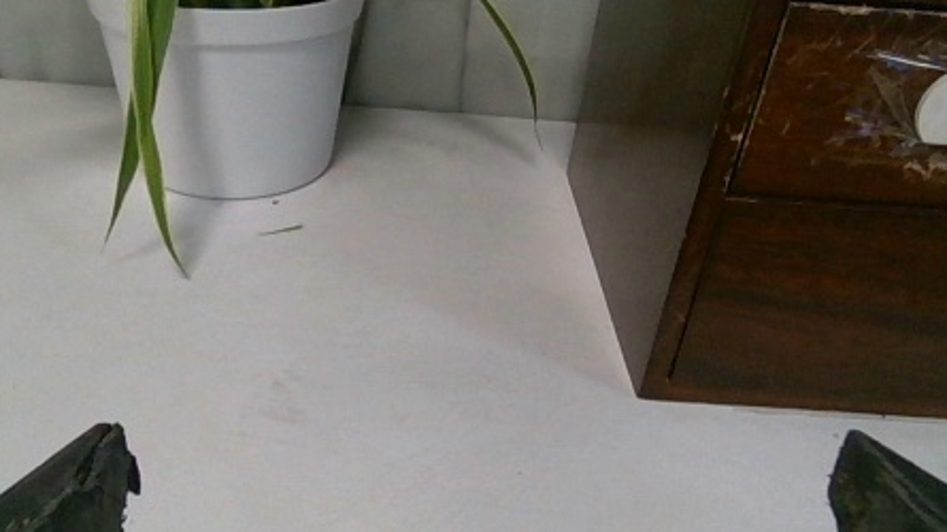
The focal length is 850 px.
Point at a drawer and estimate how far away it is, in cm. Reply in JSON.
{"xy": [831, 137], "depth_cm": 33.1}
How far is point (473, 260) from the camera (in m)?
0.518
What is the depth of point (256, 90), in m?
0.508
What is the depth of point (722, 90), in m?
0.327
